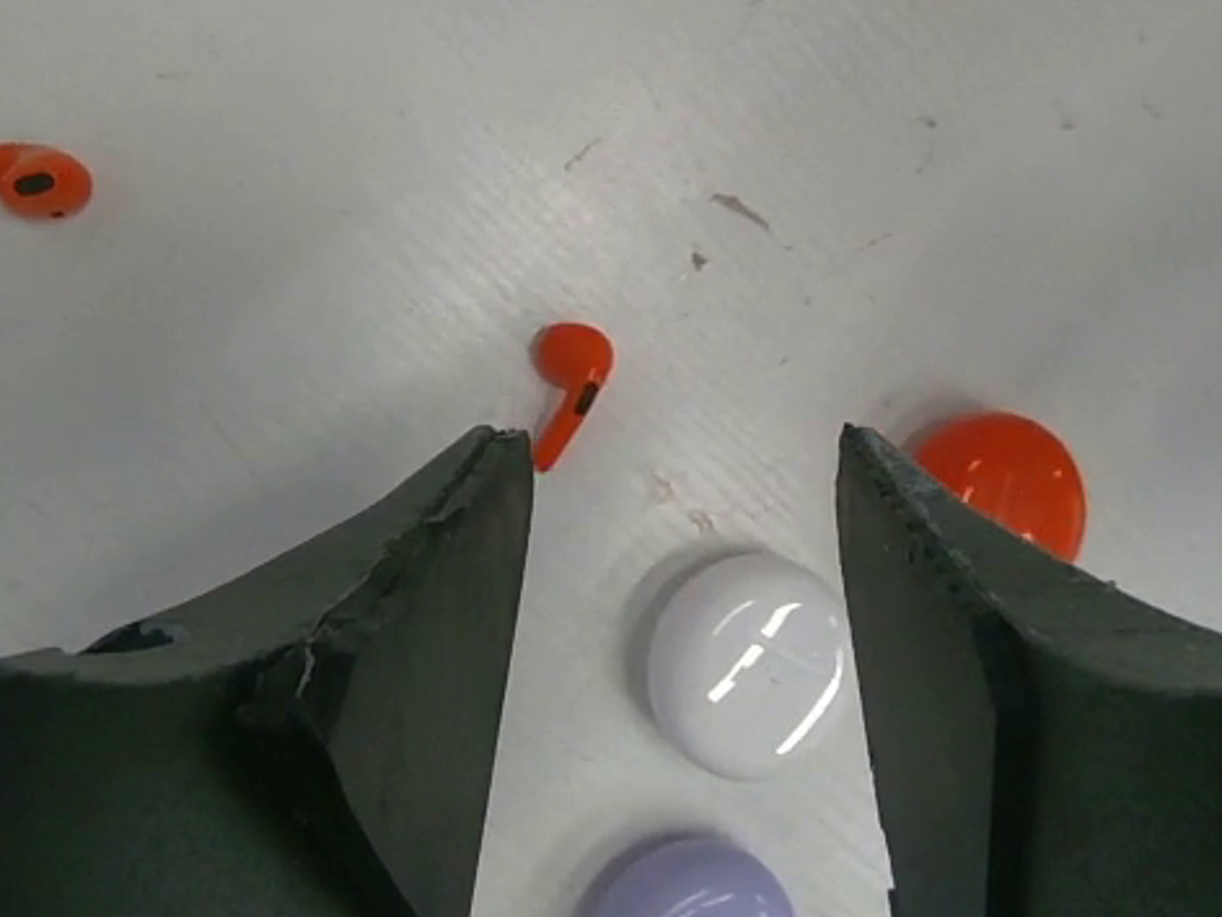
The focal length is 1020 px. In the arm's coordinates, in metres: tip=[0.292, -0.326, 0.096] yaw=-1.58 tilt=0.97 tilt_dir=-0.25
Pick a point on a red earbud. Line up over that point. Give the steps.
Red earbud: pixel (37, 180)
Where the gripper would land: (572, 424)
Offset right in the image ≈ -0.101 m
Offset up in the image ≈ 0.045 m
Image right, in the arm's axes = (cos(yaw), sin(yaw)) = (cos(-1.58), sin(-1.58)) = (-0.009, -1.000)
Image up, in the arm's axes = (-sin(yaw), cos(yaw)) = (1.000, -0.009)
Move = offset right * image right + offset up * image up = -0.101 * (-0.009, -1.000) + 0.045 * (1.000, -0.009) = (0.046, 0.101) m
Target = tip + move = (0.292, -0.326) + (0.046, 0.101) = (0.338, -0.225) m
Length of the move = sqrt(0.046^2 + 0.101^2) = 0.111 m
Lined up before moving (within 0.02 m)? 0.111 >= 0.02, so no
